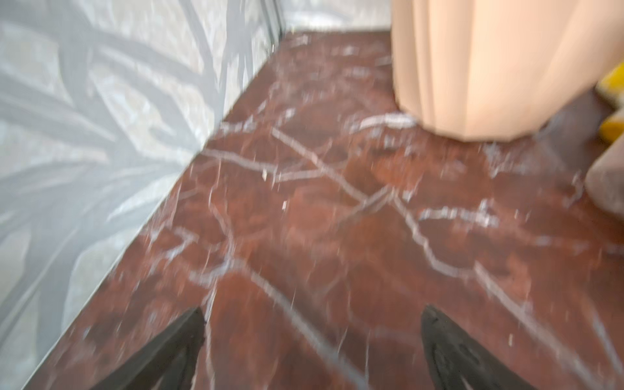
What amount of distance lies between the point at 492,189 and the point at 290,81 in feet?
0.865

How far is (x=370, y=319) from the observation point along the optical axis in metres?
0.146

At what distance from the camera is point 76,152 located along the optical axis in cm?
21.2

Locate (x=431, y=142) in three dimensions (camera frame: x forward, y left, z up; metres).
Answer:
(0.213, -0.117, 0.048)

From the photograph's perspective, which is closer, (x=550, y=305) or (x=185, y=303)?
(x=550, y=305)

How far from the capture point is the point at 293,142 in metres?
0.243

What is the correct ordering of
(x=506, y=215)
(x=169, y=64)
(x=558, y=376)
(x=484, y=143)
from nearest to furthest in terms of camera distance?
(x=558, y=376) → (x=506, y=215) → (x=484, y=143) → (x=169, y=64)

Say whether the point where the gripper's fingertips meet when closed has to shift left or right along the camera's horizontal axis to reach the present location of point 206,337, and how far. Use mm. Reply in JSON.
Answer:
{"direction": "left", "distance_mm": 75}

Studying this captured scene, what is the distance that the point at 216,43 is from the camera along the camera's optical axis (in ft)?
1.081

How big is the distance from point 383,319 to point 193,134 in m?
0.327

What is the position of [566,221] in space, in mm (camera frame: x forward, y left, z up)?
(157, -185, -18)

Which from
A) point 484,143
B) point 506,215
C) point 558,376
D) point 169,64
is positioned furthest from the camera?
point 169,64

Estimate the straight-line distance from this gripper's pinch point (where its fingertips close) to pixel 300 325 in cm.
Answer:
6.5

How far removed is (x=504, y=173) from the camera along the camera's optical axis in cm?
18.4

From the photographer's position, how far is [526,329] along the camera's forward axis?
0.130 metres

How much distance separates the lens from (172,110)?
11.39 inches

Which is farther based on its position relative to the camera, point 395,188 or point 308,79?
point 308,79

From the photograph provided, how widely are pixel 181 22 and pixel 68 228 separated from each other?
25.6 cm

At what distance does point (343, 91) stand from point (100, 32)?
0.254 m

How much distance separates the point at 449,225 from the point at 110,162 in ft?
1.111

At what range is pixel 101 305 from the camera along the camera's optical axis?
0.182 meters

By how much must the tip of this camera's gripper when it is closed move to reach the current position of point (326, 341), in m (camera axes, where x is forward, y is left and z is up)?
(0.048, -0.010, -0.040)

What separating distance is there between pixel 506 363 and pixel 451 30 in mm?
192

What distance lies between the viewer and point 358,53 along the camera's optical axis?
317 millimetres

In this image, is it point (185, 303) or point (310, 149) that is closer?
point (185, 303)

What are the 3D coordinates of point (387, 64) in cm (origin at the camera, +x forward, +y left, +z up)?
(29.0, -10.2, 16.2)

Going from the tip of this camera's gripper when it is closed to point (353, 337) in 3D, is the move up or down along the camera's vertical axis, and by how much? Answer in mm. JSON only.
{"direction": "down", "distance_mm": 37}
